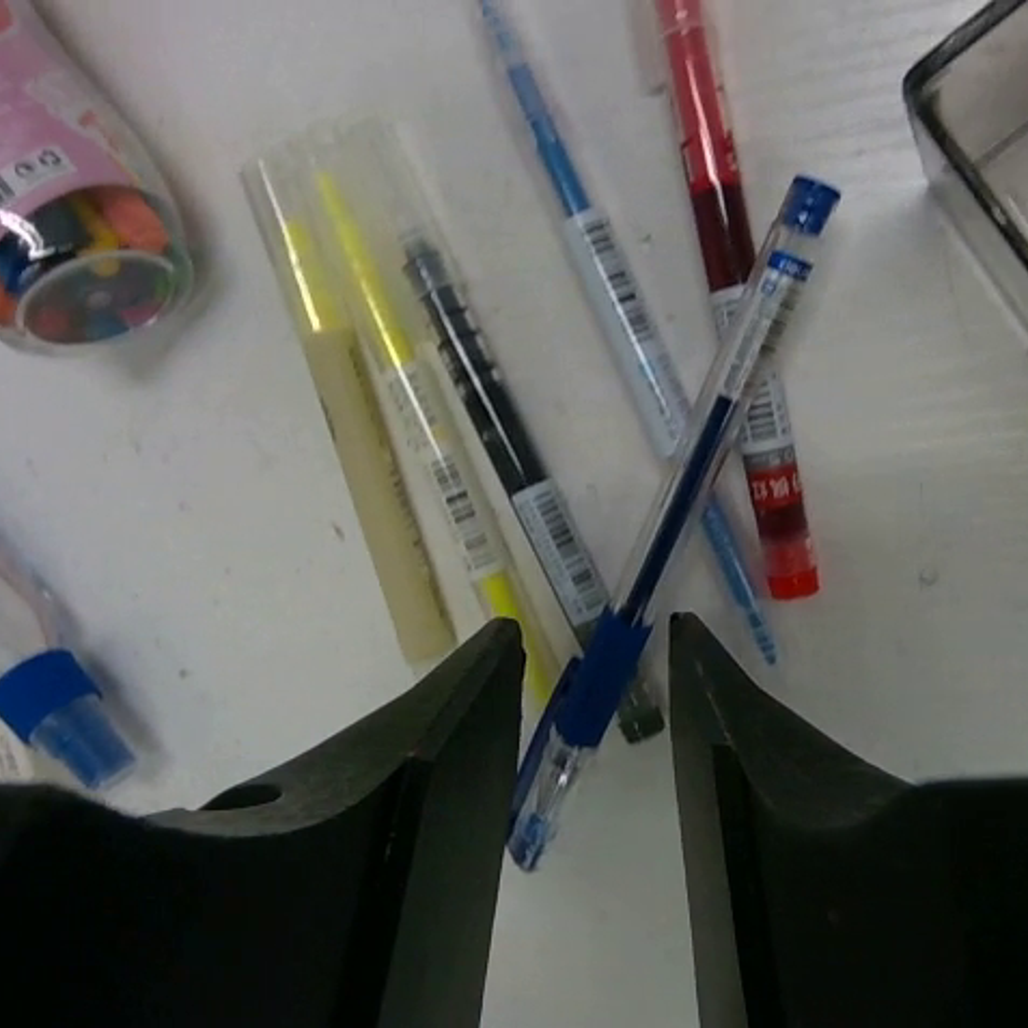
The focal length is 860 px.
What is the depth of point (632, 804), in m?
0.188
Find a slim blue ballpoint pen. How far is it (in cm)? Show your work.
Position in the image: (585, 701)
Endpoints: (513, 854), (827, 185)
Size in the image = sqrt((827 - 513)^2 + (854 - 185)^2) = 739 px
Real size: about 14.8 cm
Distance from the camera = focal length * real size / size in the image = 860 * 14.8 / 739 = 17.2 cm
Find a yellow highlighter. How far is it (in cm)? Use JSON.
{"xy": [330, 343], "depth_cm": 19.1}
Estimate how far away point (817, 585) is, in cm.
16.0
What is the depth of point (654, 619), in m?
0.172
